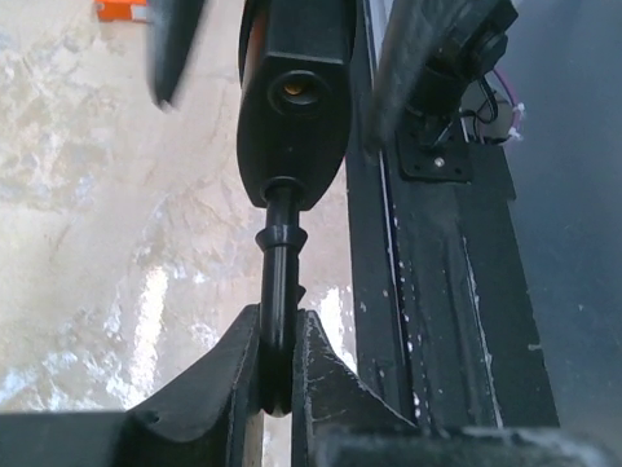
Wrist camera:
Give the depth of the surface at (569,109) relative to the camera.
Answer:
I'd say 555 millimetres.
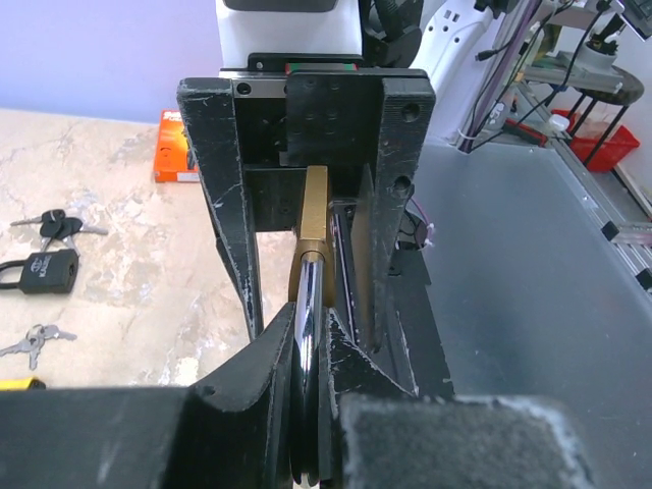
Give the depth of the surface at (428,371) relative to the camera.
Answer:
I'd say 484 millimetres.
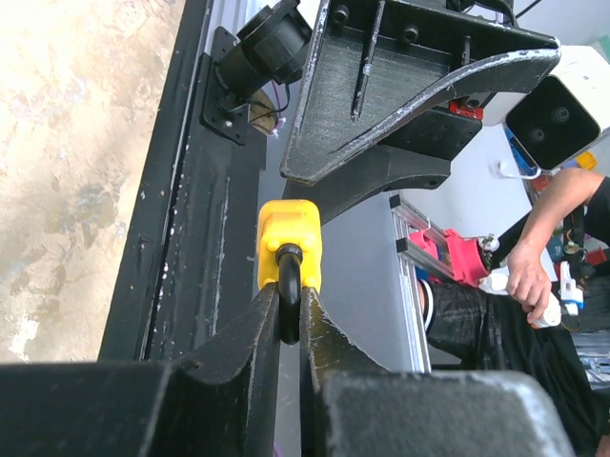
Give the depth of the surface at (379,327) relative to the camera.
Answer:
I'd say 634 millimetres.
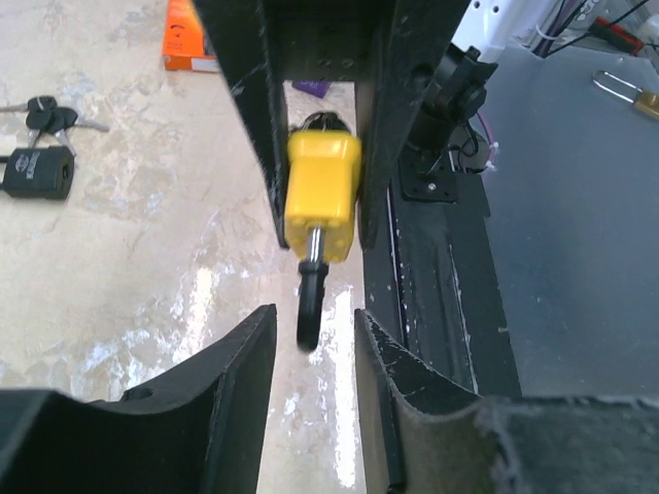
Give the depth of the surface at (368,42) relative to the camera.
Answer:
I'd say 153 millimetres.
